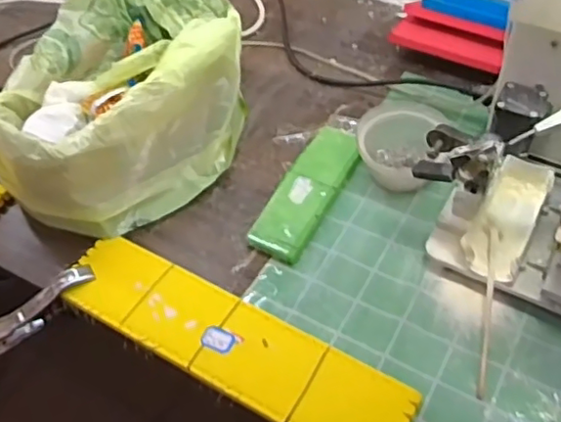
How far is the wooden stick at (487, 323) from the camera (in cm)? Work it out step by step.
Edge pixels: (493, 228), (480, 399)
Actual size ≈ 15.4 cm
Apparent size = √((493 - 480)² + (399 - 228)²) = 171 px
Focal length ≈ 610 px
Depth = focal length · actual size / apparent size = 610 · 15.4 / 171 = 54.9 cm
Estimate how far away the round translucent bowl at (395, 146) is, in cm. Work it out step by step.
Edge pixels: (358, 120), (447, 120)
Actual size ≈ 9.5 cm
Apparent size = 447 - 358 = 89 px
Depth = focal length · actual size / apparent size = 610 · 9.5 / 89 = 65.1 cm
